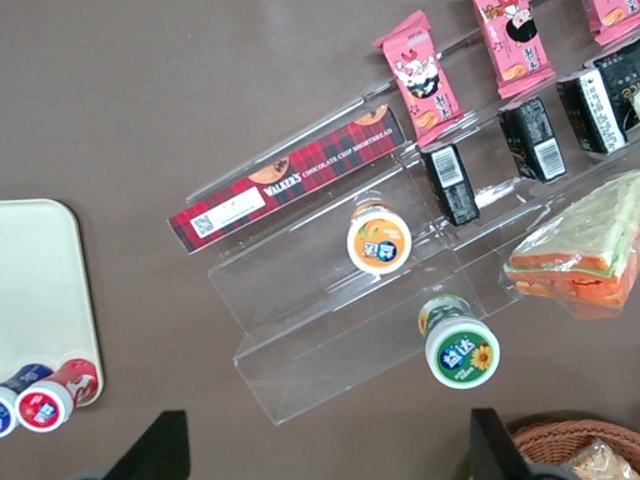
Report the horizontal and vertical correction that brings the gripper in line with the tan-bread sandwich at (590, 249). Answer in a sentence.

It needs 7 inches to the right and 1 inch up.

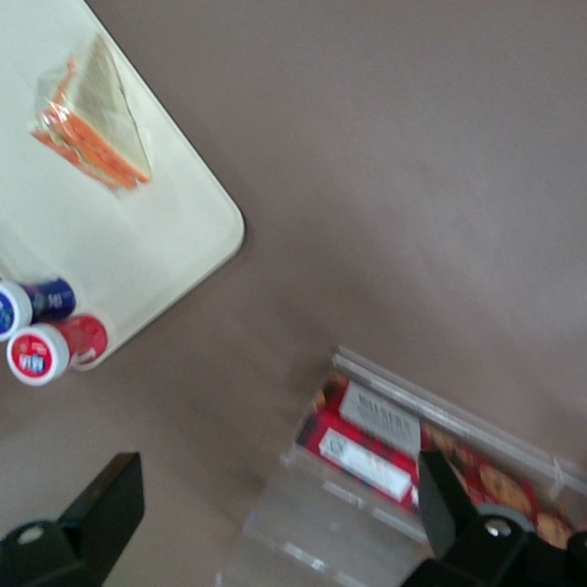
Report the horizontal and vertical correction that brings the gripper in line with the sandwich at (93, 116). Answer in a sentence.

It needs 7 inches to the left and 7 inches up.

